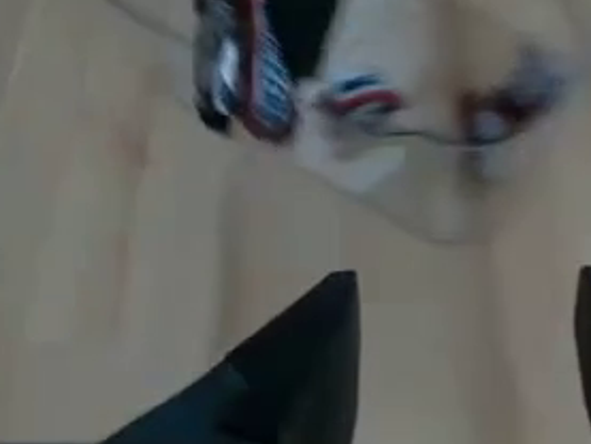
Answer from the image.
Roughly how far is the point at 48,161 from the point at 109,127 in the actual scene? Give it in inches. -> 1.5
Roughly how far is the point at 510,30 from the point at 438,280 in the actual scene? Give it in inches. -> 6.6
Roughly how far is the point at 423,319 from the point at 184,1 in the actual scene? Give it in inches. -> 10.2
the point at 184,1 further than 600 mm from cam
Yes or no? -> no
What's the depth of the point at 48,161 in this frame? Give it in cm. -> 40.4
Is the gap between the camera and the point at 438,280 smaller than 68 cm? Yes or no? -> yes
